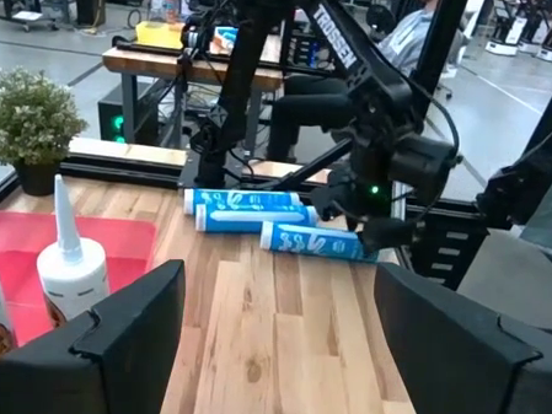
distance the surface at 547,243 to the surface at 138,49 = 2.48 m
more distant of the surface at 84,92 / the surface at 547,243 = the surface at 84,92
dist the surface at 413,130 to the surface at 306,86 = 1.39 m
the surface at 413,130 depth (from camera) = 0.55 m
